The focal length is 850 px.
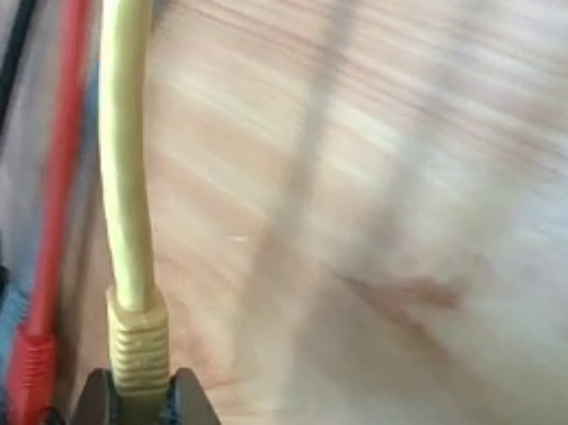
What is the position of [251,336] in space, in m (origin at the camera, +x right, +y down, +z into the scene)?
(-0.007, 0.024, 0.167)

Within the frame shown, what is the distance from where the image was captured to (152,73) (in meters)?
0.186

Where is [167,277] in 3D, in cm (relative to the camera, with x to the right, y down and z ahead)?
(-2.6, 1.4, 18.8)

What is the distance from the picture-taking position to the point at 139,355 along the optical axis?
0.414 ft

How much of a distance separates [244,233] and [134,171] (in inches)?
2.05

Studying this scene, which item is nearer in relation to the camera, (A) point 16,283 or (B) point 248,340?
(B) point 248,340

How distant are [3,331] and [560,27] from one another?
172 millimetres

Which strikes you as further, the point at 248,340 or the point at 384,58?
the point at 248,340

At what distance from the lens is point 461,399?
13.0cm

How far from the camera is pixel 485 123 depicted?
0.405 ft

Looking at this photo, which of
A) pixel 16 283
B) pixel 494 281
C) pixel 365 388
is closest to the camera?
pixel 494 281

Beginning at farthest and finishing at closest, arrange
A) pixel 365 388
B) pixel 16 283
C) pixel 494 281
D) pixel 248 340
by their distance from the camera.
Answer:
pixel 16 283, pixel 248 340, pixel 365 388, pixel 494 281

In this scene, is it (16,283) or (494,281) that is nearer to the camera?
(494,281)

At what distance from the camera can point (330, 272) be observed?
14.9 cm

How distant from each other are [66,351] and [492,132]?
0.149 metres

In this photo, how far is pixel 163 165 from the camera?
18.6cm

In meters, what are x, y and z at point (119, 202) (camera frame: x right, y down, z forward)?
(-0.023, -0.001, 0.117)

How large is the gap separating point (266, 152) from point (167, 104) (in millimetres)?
34

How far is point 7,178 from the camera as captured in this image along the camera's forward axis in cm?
25.3

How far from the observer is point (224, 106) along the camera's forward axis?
0.549 ft

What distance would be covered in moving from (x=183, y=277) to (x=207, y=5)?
0.057 metres

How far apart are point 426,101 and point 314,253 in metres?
0.035

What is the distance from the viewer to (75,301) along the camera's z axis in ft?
0.739
